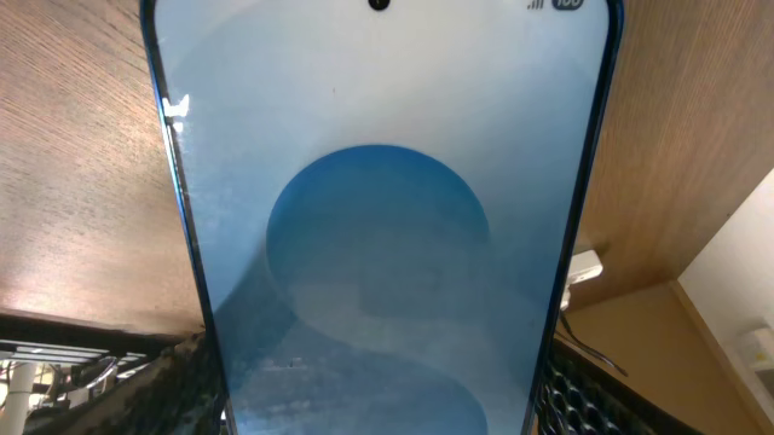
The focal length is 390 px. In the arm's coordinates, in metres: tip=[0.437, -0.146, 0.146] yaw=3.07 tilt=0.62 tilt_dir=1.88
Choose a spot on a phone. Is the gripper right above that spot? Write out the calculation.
Phone: at (380, 122)
Going straight down, the gripper lands at: (384, 357)
Offset right in the picture ≈ 0.008 m
Offset up in the picture ≈ 0.047 m
Picture right, in the arm's axes = (cos(yaw), sin(yaw)) = (cos(3.07), sin(3.07)) = (-0.997, 0.072)
Picture up, in the arm's axes = (-sin(yaw), cos(yaw)) = (-0.072, -0.997)
Move = offset right · picture right + offset up · picture up = 0.008 · (-0.997, 0.072) + 0.047 · (-0.072, -0.997) = (-0.011, -0.046) m
New position = tip + move = (0.437, -0.146) + (-0.011, -0.046) = (0.426, -0.192) m
Length of the move = √((-0.011)² + (-0.046)²) = 0.047 m
Lined up (within 0.02 m)? 0.047 ≥ 0.02, so no
